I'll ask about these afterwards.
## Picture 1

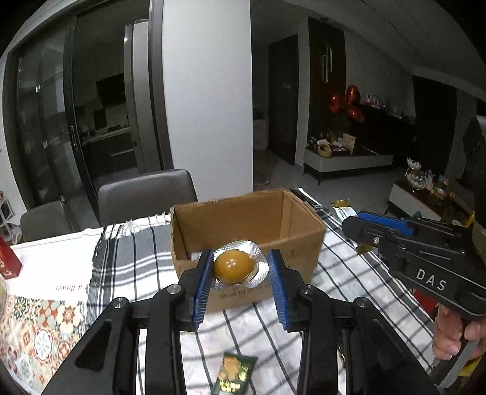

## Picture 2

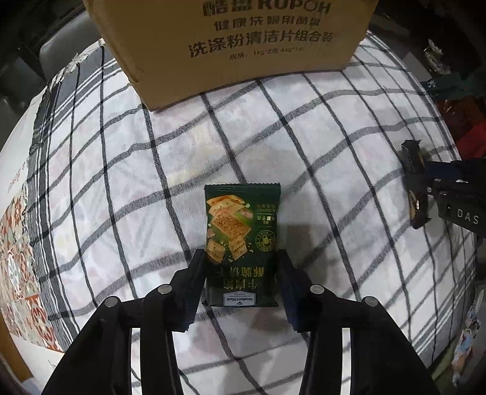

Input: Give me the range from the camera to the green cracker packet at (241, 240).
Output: That's 0.115 meters.
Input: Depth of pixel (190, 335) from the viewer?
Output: 0.121 meters.
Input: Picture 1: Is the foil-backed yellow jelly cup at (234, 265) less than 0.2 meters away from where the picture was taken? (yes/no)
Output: yes
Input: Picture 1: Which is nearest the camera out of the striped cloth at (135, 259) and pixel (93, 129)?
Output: Should be the striped cloth at (135, 259).
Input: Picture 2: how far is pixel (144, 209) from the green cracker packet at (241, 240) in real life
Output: It's about 0.087 meters.
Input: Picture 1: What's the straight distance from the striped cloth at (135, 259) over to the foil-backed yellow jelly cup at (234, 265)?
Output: It comes to 0.411 meters.
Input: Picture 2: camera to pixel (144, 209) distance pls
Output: 0.141 meters.
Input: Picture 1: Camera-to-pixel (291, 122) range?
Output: Roughly 2.669 meters from the viewpoint.
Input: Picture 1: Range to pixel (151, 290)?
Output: Depth: 0.327 meters.
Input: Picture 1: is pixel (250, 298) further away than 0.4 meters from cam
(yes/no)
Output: no
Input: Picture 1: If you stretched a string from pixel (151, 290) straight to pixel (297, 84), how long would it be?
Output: Straight line: 2.829 meters.
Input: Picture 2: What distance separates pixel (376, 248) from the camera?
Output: Roughly 0.136 meters.
